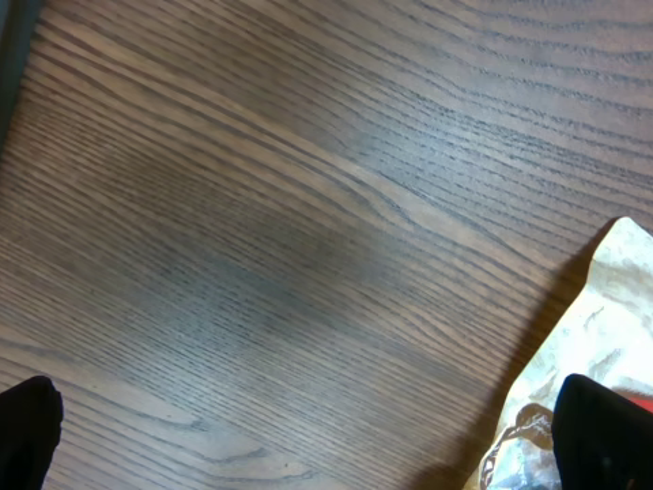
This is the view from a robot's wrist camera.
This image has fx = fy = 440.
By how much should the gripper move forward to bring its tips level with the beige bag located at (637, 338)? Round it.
Approximately 3 in
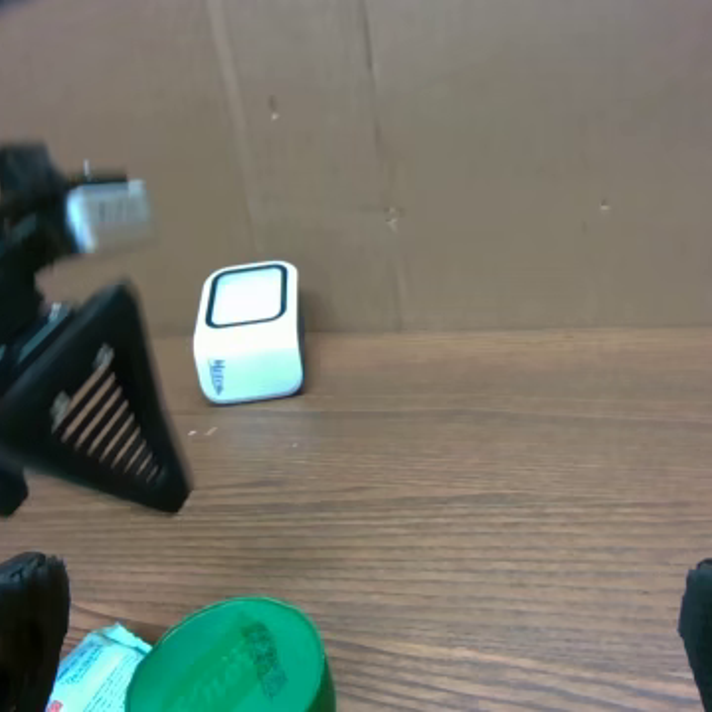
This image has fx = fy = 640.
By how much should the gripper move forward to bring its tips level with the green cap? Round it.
Approximately 3 in
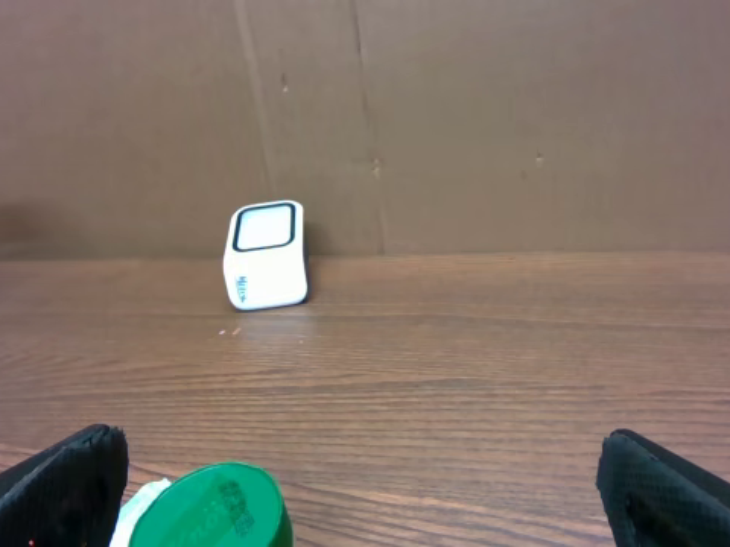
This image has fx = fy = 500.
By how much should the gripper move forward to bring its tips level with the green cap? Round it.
Approximately 3 in
